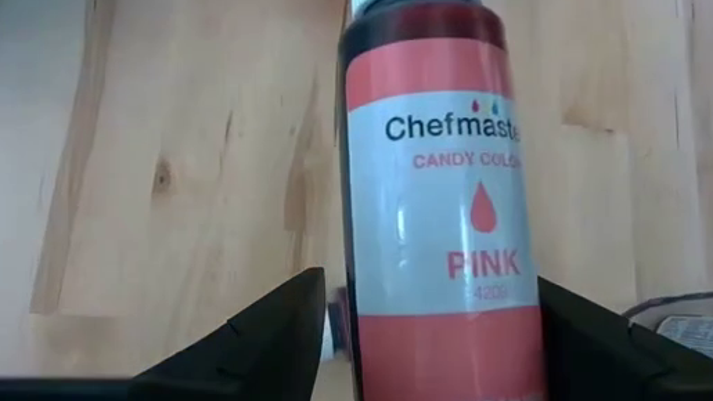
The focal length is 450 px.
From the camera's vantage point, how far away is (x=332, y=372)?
8.02 inches

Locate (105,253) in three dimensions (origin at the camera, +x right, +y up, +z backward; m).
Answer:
(-0.110, -0.023, -0.200)

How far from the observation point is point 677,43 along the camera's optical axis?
282 millimetres

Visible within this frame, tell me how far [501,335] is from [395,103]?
0.041 meters

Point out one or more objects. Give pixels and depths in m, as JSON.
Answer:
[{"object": "label", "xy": [453, 215], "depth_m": 0.071}]

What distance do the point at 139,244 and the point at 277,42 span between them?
126 millimetres

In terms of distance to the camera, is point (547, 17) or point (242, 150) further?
point (547, 17)

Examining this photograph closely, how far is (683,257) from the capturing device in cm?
24.3

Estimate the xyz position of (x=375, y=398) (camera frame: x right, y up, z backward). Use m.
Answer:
(0.003, -0.033, -0.073)

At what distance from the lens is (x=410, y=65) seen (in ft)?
0.246

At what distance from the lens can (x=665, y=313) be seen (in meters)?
0.228

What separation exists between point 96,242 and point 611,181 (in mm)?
268

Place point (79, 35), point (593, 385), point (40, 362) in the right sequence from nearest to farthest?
1. point (593, 385)
2. point (40, 362)
3. point (79, 35)

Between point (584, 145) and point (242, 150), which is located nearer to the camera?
point (242, 150)

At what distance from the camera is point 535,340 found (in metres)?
0.073

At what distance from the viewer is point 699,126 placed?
0.892 feet

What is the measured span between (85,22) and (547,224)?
0.865 ft

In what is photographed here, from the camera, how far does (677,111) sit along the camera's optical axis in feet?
0.893
